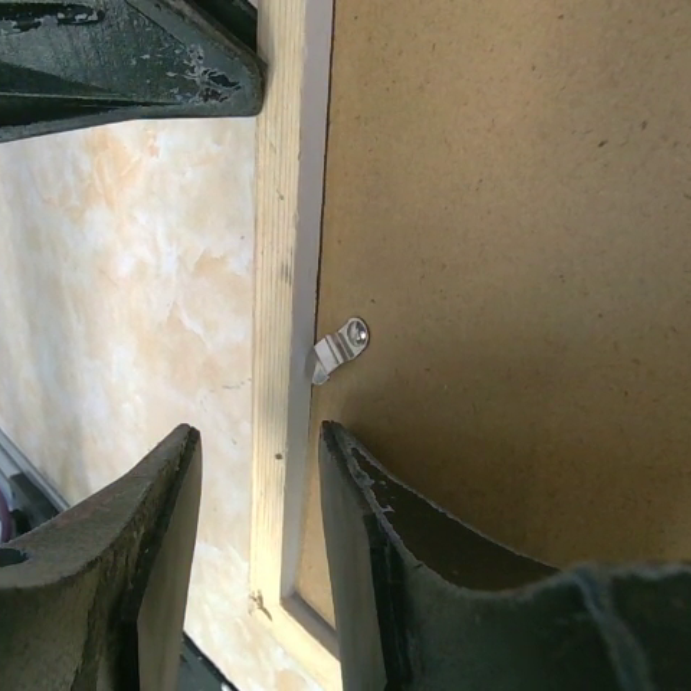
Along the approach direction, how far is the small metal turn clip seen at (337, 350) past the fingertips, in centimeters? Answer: Approx. 1.0 centimetres.
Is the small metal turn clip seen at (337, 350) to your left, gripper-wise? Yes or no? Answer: No.
